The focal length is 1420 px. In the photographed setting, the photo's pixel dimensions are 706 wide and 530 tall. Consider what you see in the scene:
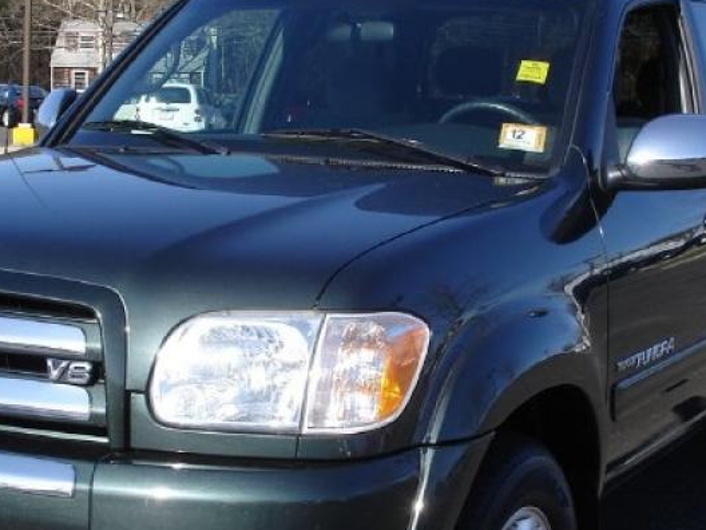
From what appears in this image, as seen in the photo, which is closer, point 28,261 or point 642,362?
point 28,261

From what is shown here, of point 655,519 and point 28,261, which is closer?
point 28,261

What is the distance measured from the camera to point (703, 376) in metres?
4.30

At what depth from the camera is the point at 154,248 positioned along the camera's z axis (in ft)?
9.37

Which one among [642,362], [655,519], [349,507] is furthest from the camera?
[655,519]

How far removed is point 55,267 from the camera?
281 cm

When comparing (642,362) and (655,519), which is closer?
(642,362)

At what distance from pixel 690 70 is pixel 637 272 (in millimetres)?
1153

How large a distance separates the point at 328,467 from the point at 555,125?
1485 mm

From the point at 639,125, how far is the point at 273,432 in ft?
6.42

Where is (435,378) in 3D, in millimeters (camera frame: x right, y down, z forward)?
(161, 221, 2782)

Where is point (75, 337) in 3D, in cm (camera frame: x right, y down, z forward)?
(-54, 14, 273)

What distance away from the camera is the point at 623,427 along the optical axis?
12.2ft

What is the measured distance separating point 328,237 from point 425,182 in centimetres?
62

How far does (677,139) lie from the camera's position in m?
3.66

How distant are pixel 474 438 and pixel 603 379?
0.76 meters

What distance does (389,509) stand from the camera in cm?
267

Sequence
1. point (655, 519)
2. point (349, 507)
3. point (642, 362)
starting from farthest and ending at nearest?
1. point (655, 519)
2. point (642, 362)
3. point (349, 507)

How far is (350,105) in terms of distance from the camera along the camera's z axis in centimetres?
406

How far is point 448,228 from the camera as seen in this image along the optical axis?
3080 millimetres

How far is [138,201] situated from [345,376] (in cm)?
78

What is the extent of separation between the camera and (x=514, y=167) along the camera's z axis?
367cm

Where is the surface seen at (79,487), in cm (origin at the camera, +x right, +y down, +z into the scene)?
(-51, 42, 264)
